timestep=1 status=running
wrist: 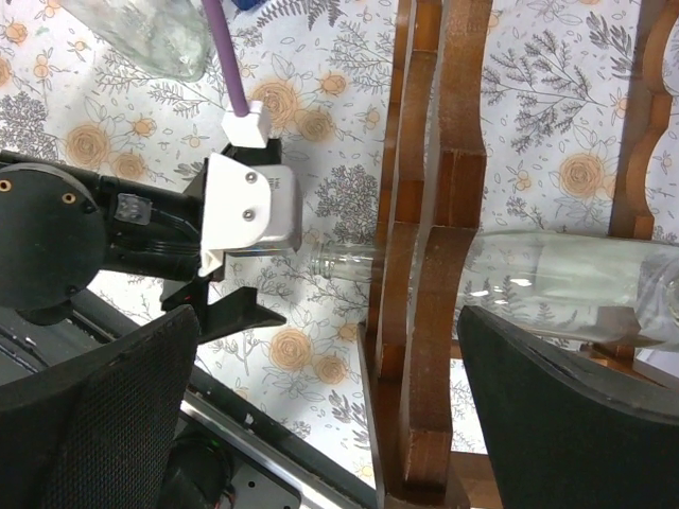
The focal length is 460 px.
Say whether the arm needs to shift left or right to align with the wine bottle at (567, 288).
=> right
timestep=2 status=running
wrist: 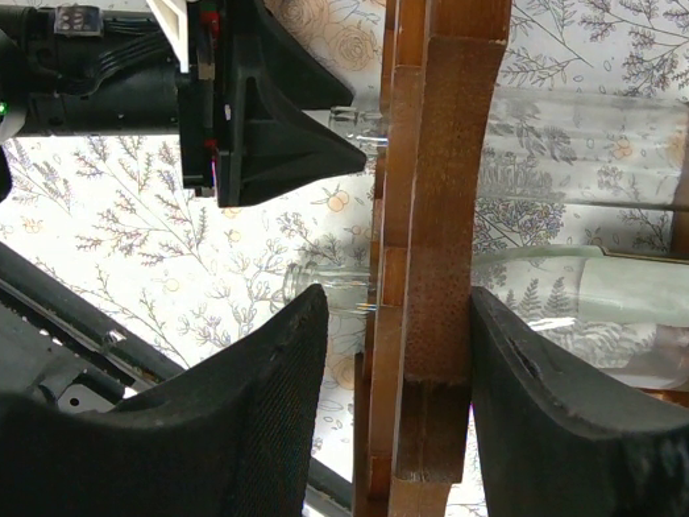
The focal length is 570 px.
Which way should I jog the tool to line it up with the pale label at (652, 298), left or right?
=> right
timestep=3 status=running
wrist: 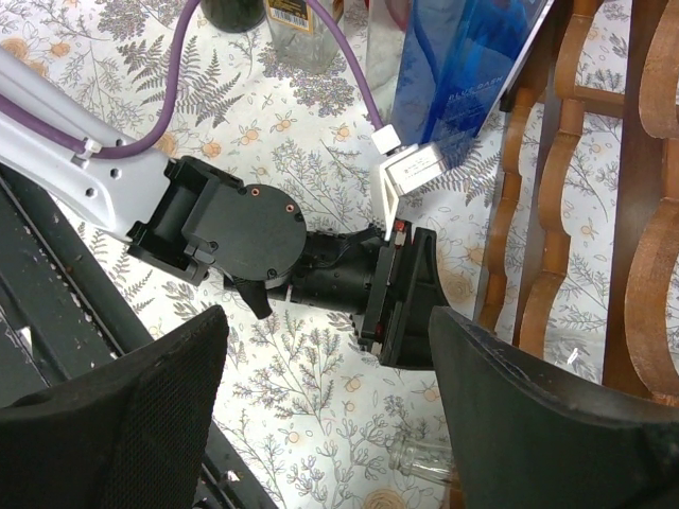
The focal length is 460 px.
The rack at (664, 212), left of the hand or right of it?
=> right
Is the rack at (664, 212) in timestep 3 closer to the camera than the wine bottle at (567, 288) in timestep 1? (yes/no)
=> yes
